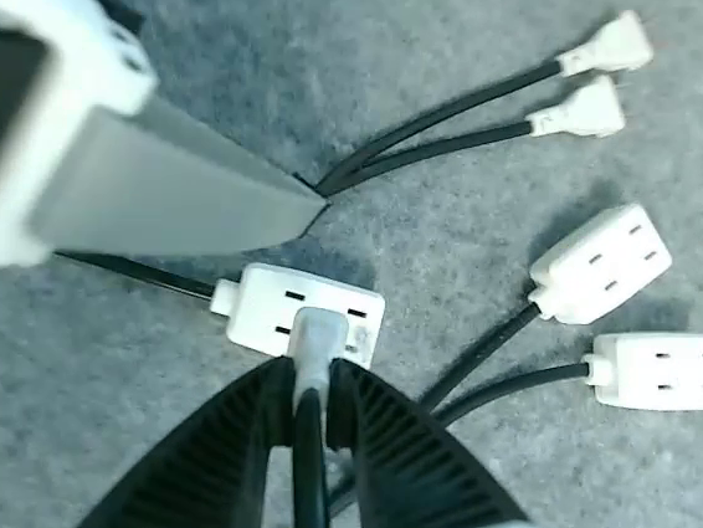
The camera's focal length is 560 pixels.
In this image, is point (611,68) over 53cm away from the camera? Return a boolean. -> false
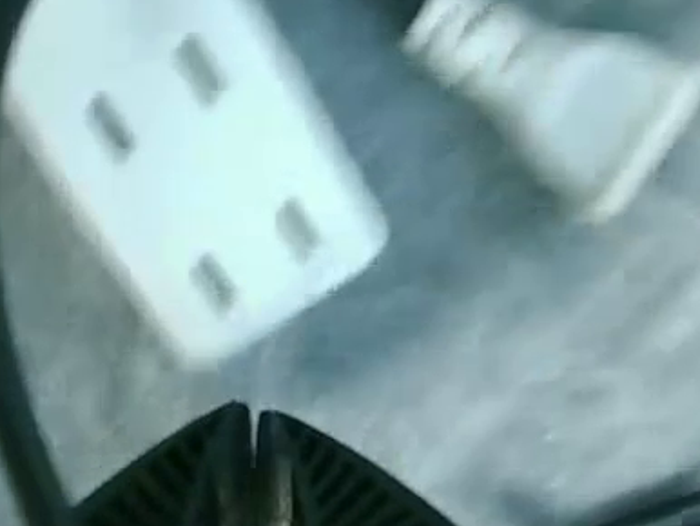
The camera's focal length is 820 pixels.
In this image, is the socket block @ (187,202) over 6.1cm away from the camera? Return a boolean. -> true
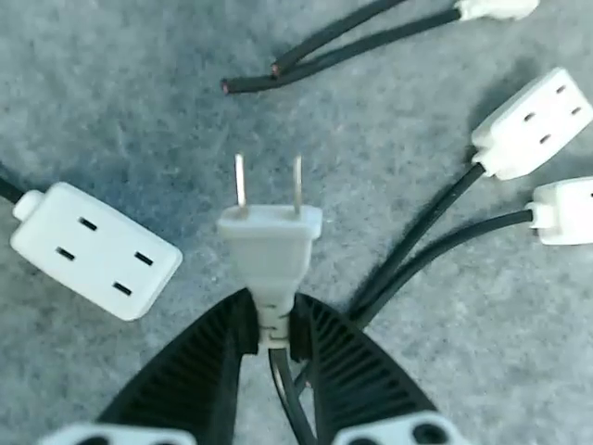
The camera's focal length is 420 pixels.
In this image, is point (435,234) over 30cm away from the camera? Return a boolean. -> false
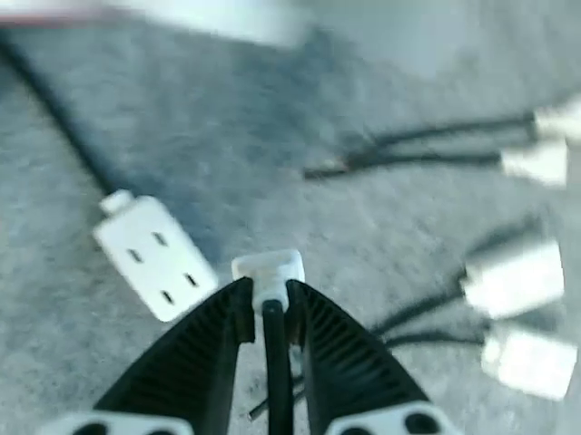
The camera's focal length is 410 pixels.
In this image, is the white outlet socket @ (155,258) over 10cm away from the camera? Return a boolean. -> true
